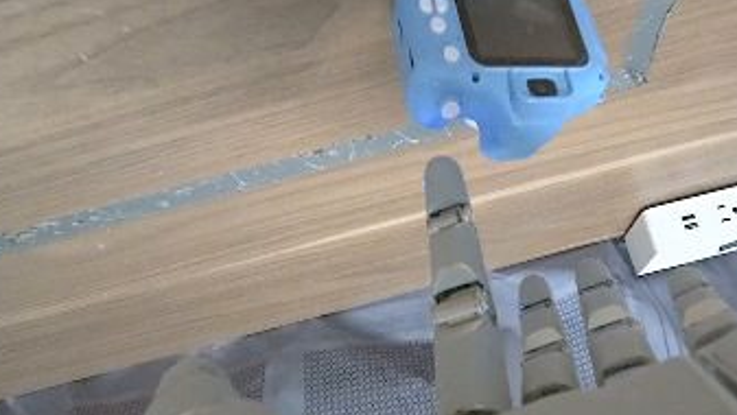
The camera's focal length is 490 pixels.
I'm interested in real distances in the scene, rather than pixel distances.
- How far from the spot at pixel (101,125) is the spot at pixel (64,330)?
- The straight-line distance between the spot at pixel (64,330) and the spot at pixel (101,125) is 277 millimetres.
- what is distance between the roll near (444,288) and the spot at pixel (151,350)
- The camera can't see the roll from here.
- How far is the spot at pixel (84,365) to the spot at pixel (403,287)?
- The Euclidean distance from the spot at pixel (84,365) to the spot at pixel (403,287) measures 323 millimetres.
